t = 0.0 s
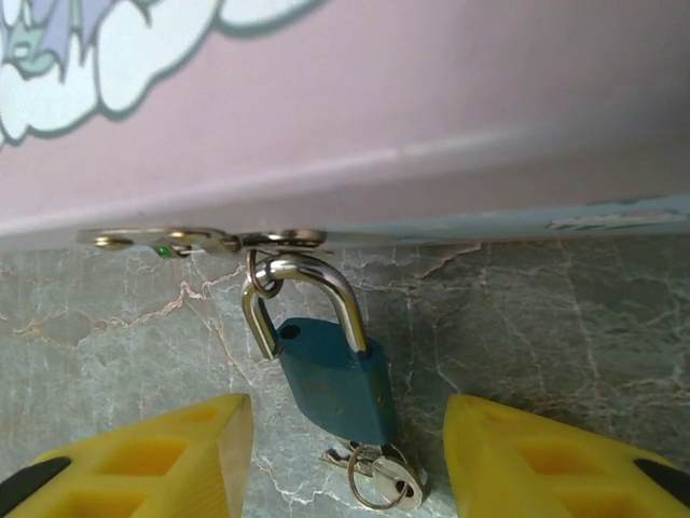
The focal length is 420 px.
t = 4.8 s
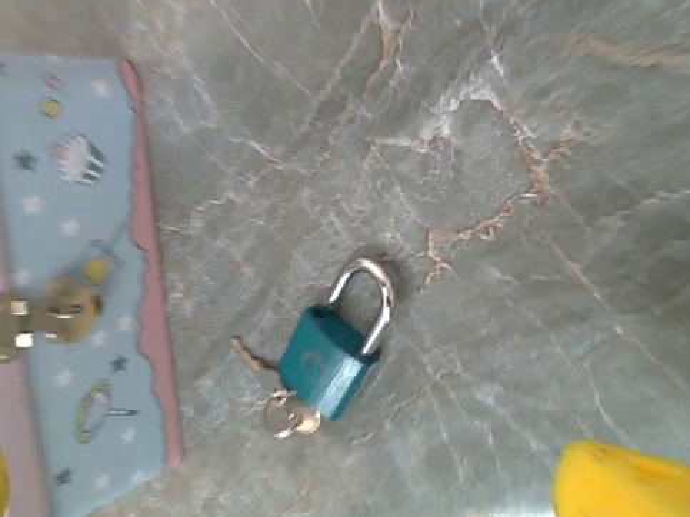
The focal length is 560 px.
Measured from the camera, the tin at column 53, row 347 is 7.5 inches away.
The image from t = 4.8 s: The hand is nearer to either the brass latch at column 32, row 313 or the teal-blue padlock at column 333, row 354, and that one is the teal-blue padlock.
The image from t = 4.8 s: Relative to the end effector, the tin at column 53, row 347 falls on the left.
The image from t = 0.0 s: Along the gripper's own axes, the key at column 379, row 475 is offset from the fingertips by 0.3 inches right, 0.9 inches down and 0.0 inches forward.
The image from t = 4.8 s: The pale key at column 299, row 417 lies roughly 3.6 inches from the fingertips.
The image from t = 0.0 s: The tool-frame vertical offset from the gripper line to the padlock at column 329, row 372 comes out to 0.5 inches up.
